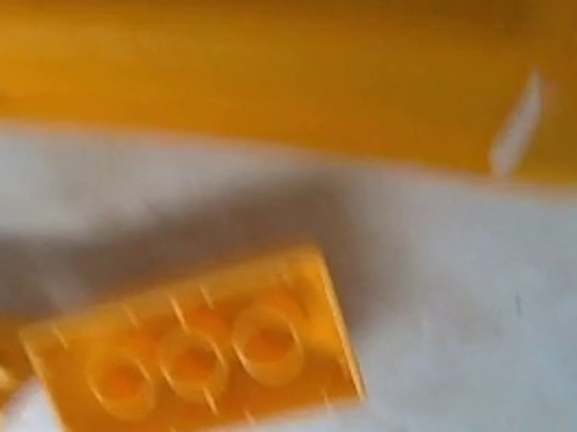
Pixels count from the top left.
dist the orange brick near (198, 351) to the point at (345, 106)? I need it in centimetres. 6.1 centimetres
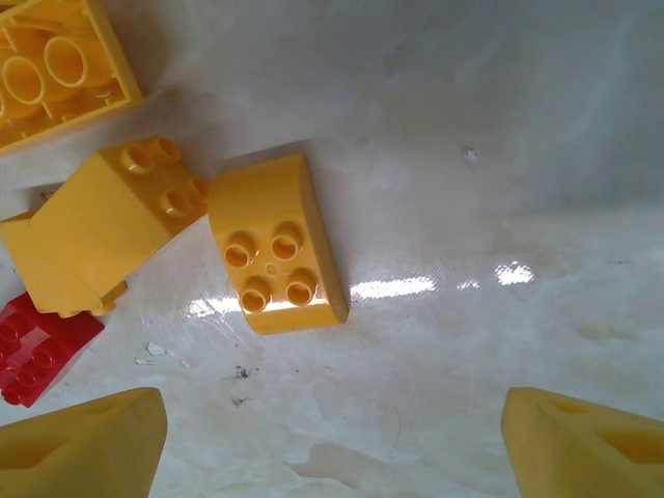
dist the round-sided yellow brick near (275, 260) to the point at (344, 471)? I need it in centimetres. 12.1 centimetres
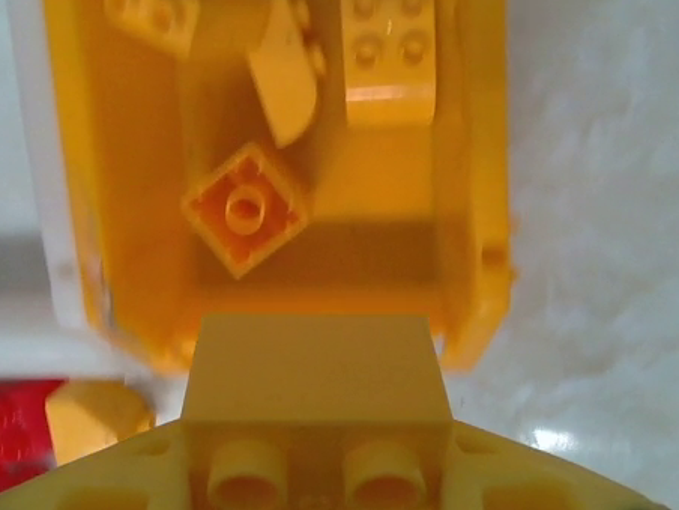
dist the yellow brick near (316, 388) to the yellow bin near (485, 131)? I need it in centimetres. 10.1 centimetres
